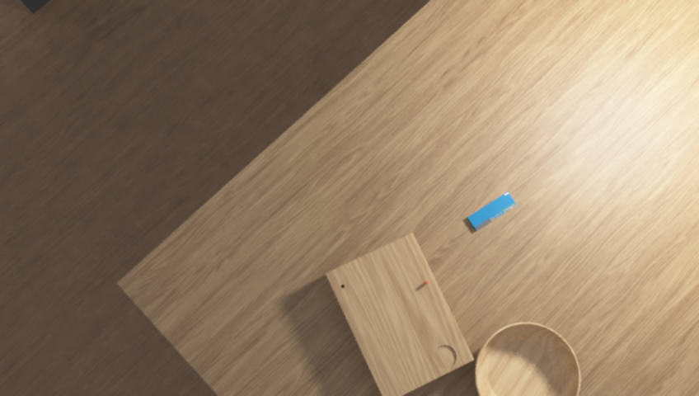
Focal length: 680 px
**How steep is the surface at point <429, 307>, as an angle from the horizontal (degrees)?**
0

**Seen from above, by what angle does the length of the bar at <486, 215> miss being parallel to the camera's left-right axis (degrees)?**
32

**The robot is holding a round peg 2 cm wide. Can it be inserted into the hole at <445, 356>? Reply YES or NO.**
YES

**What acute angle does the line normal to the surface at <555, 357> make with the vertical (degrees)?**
36

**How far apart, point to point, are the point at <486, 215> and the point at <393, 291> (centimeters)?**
21

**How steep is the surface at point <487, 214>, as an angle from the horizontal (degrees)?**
0

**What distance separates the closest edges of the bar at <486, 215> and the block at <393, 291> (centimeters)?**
10

